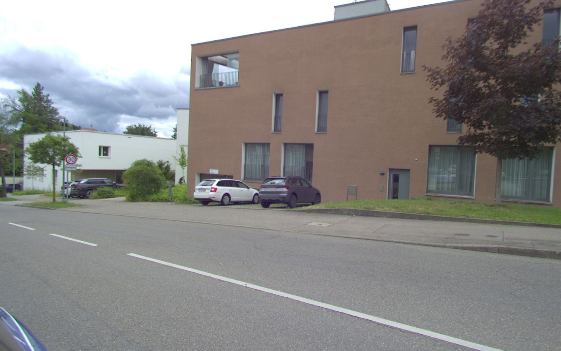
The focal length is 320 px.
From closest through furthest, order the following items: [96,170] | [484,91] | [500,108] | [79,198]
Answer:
[500,108]
[484,91]
[79,198]
[96,170]

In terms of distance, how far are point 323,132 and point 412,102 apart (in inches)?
212

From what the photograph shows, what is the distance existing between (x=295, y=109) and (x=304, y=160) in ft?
10.6

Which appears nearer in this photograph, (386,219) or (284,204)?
(386,219)

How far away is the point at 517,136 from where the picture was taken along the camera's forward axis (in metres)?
10.3

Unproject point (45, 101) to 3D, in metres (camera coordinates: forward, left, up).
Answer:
(69.96, 50.99, 15.51)

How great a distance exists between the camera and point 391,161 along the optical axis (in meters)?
18.2

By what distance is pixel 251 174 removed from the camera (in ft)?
75.2

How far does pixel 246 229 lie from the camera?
36.7 ft

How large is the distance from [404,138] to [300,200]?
6.95 metres

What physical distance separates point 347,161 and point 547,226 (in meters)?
11.1

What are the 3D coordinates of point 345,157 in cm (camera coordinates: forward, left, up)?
(1933, -385, 105)

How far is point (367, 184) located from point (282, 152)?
230 inches

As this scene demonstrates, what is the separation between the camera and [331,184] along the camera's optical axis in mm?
19718

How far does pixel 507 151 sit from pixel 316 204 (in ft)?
29.2

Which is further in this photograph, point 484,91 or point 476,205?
point 476,205

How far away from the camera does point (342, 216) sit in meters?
12.3

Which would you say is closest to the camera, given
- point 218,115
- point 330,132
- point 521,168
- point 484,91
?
point 484,91

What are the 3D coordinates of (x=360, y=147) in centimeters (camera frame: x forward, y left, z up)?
(1889, -469, 158)

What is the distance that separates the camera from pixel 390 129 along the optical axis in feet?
59.6

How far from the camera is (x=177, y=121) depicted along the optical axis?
3654cm

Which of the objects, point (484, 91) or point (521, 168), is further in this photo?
point (521, 168)

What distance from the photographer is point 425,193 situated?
57.1 feet
